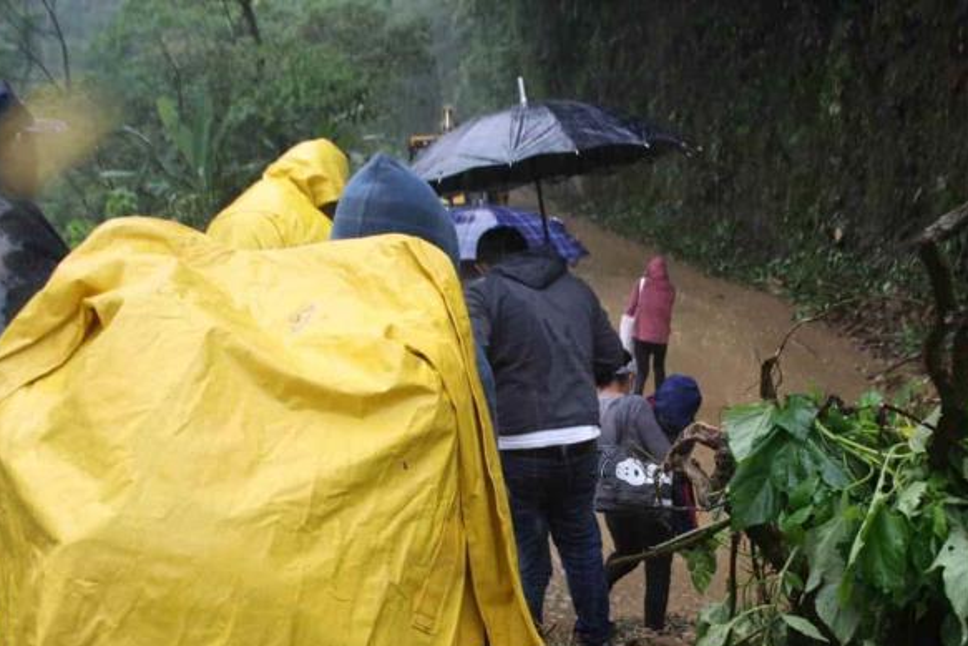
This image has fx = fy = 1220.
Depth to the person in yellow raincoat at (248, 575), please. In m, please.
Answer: 1.91m
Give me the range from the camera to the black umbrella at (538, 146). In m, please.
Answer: 4.49m
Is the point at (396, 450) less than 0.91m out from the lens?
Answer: no
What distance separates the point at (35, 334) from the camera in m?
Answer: 2.03m
